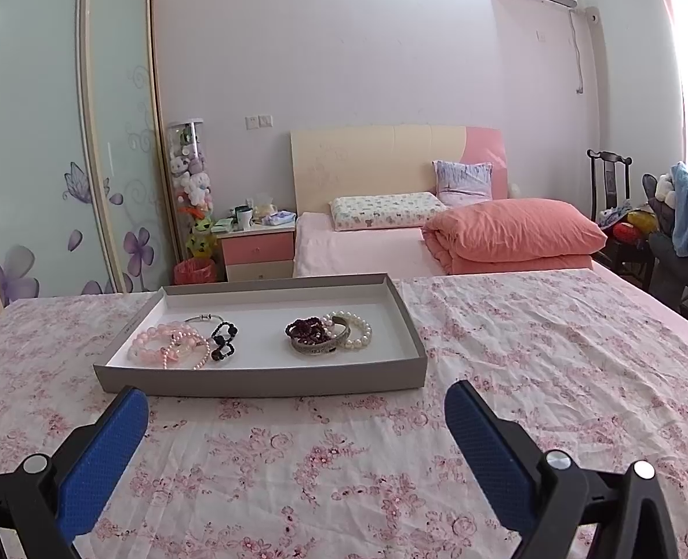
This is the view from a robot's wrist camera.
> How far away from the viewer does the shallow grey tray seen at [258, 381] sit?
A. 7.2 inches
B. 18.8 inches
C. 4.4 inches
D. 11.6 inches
D
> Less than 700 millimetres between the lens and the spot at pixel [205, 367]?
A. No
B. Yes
B
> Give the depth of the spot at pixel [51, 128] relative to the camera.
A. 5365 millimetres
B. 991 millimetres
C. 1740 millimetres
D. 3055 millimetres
B
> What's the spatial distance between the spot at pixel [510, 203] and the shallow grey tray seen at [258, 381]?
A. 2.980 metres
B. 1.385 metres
B
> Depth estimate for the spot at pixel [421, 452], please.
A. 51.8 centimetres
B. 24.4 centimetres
B
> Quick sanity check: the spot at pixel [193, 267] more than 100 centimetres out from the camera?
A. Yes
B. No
A
